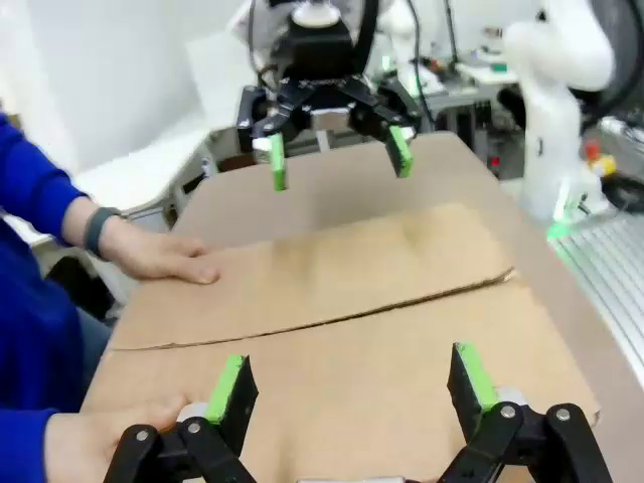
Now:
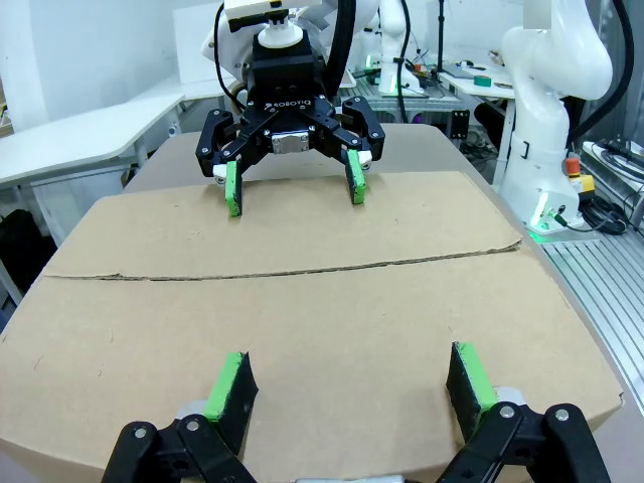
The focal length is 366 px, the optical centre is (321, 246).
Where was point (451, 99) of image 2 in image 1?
[470, 91]
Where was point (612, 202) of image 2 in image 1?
[635, 180]
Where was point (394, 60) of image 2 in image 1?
[410, 61]
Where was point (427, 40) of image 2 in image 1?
[439, 33]
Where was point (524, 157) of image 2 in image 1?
[540, 153]
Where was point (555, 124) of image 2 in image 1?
[566, 116]
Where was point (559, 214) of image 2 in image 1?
[583, 202]
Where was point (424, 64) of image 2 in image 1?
[439, 59]
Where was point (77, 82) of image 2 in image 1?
[104, 127]
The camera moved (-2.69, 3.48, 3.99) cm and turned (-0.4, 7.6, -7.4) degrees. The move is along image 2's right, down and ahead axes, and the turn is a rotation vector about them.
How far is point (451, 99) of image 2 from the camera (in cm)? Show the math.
Same point in image 1: (470, 91)
Lens distortion: too large to triangulate
Estimated depth: about 155.8 cm
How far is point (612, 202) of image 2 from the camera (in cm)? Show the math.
Same point in image 1: (635, 180)
Lens distortion: too large to triangulate
Estimated depth: about 69.8 cm
